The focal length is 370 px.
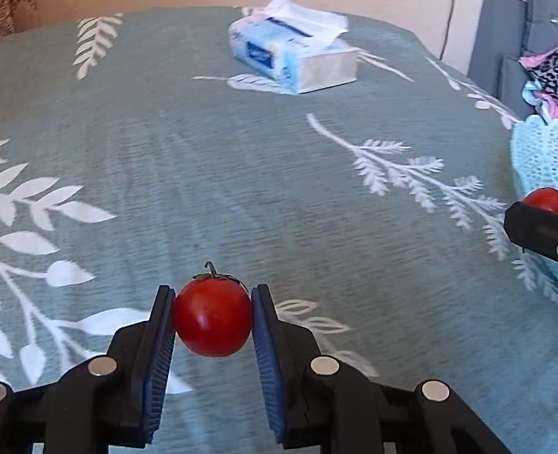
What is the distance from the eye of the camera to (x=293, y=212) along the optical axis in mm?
240

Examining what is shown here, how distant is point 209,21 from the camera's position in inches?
17.45

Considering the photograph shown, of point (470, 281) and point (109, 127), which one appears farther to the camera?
point (109, 127)

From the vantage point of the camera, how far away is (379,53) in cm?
47.1

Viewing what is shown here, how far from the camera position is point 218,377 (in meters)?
0.159

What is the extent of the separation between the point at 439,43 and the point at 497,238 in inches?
54.57

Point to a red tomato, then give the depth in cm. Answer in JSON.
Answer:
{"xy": [212, 316], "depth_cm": 10.9}

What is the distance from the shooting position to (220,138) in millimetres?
285

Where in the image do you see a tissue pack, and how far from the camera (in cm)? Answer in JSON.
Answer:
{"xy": [292, 56], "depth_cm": 32.8}

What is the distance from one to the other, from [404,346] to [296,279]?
2.82 inches

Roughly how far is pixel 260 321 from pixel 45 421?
0.205 ft

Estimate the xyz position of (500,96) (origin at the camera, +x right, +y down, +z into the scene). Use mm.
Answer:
(965, -516, 1282)

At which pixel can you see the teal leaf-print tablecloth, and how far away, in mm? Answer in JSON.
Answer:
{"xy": [158, 179], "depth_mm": 245}

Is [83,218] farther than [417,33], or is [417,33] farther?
[417,33]

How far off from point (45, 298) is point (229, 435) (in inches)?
4.73

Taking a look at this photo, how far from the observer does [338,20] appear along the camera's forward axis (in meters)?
0.339

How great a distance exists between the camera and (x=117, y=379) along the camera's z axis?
70 mm

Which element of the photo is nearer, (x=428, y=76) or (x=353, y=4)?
(x=428, y=76)

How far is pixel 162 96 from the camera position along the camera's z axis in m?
0.319

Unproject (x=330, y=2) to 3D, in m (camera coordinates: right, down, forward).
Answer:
(0.203, -0.739, 1.062)
